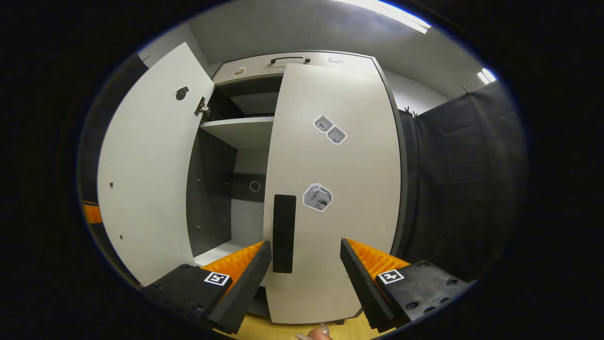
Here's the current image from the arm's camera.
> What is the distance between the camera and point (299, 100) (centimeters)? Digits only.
25.8
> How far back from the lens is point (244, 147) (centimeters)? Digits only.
54.3
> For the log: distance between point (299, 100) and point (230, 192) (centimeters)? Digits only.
46.4
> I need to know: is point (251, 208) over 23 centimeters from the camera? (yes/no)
Yes
